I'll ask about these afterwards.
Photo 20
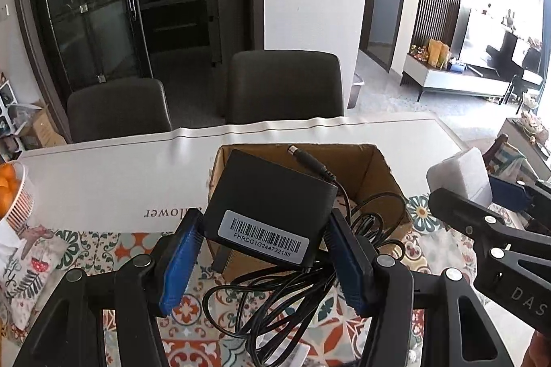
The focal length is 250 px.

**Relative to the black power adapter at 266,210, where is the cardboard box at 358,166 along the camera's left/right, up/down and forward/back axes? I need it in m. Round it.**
0.15 metres right, 0.00 metres up, 0.27 metres forward.

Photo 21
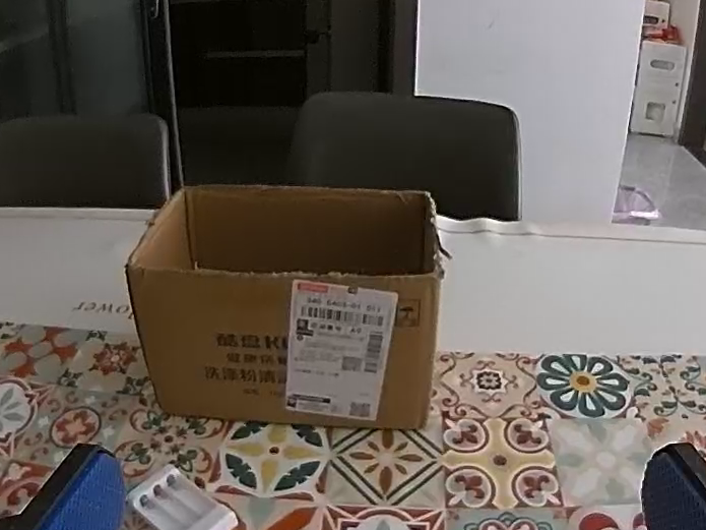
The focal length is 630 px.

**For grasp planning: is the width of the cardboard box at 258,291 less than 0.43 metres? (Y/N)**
Y.

